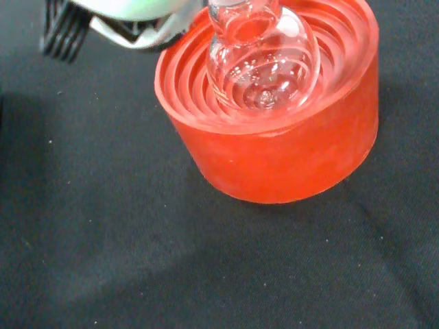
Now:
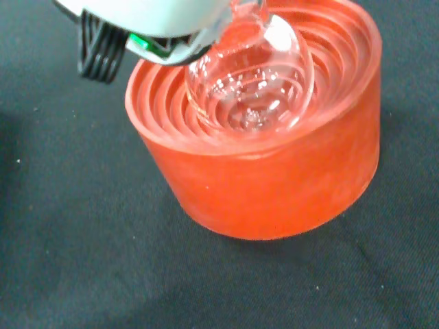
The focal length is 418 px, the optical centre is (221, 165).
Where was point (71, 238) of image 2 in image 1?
[109, 208]
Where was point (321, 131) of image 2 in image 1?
[328, 110]
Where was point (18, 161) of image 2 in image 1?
[50, 142]
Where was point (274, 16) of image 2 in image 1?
[283, 9]
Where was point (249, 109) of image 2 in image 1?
[262, 90]
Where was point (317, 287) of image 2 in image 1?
[326, 240]
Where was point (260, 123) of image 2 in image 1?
[272, 102]
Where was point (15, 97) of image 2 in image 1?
[38, 82]
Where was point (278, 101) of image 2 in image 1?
[288, 82]
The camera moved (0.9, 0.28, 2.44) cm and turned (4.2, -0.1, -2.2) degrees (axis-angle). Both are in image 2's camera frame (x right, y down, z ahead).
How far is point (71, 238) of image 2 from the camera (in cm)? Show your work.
Same point in image 1: (109, 208)
Lens distortion: small
Without the rotation = (109, 208) rotated by (-4.2, 0.1, 2.2) degrees = (106, 235)
Shift in x = 106 − 71 = 35 px
Pixels from centre = 106 − 221 = -115 px
Depth = (focal length × move right − pixels from centre × move ahead) ÷ shift = (418 × 0.9 − (-115) × 2.44) ÷ 35 = (376.2 − (-280.6)) ÷ 35 = 656.8 ÷ 35 = 18.8 cm
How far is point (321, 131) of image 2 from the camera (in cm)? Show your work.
Same point in image 1: (328, 110)
Lens distortion: small
Without the rotation = (328, 110) rotated by (-4.2, 0.1, 2.2) degrees = (330, 145)
Shift in y = 145 − 131 = 14 px
Pixels from centre = 145 − 165 = -20 px
Depth = (focal length × move down − pixels from centre × move ahead) ÷ shift = (418 × 0.28 − (-20) × 2.44) ÷ 14 = (117.04 − (-48.8)) ÷ 14 = 165.84 ÷ 14 = 11.8 cm
